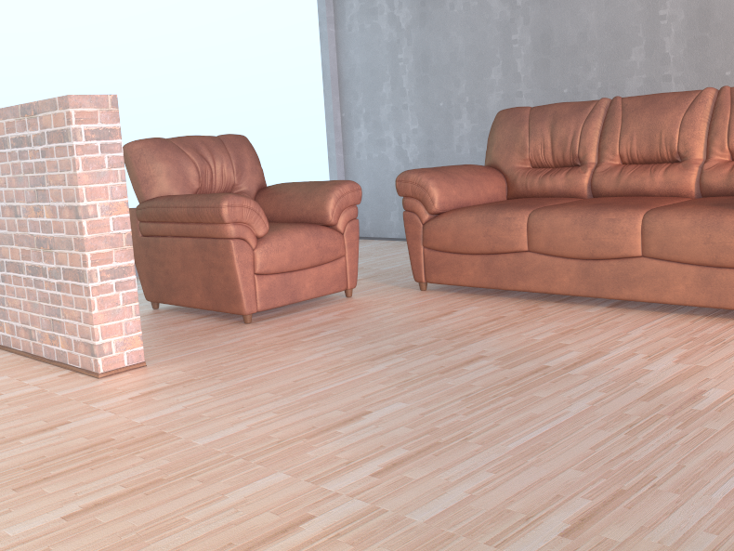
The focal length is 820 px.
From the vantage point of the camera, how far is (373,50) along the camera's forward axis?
6.68m

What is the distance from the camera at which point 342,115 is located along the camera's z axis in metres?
7.03

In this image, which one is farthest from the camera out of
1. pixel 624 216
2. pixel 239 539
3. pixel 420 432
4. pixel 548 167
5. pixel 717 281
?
pixel 548 167

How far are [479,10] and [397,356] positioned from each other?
11.9 ft

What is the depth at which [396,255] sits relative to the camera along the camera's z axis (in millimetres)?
5913

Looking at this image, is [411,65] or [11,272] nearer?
[11,272]

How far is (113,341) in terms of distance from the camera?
312 centimetres

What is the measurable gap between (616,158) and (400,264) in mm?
1676

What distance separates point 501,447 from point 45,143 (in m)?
2.06

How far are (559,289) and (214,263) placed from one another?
1627 mm

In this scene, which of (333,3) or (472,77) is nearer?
(472,77)

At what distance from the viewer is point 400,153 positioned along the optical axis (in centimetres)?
666

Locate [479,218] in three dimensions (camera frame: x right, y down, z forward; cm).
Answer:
(56, -28, 410)

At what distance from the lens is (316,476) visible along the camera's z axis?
205 cm

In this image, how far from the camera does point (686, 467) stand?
1.98 metres

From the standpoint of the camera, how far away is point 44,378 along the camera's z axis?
313cm

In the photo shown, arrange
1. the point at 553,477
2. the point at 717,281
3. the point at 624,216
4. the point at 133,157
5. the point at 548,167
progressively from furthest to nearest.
the point at 548,167 → the point at 133,157 → the point at 624,216 → the point at 717,281 → the point at 553,477

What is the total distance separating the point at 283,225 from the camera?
13.6 ft

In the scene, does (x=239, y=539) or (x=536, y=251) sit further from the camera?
(x=536, y=251)

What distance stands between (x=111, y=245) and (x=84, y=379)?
52cm

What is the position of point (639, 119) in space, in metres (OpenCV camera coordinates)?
(1.38, -0.79, 4.24)

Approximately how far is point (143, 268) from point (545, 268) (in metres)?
2.07

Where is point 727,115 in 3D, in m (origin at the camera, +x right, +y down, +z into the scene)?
(1.70, -0.76, 3.96)
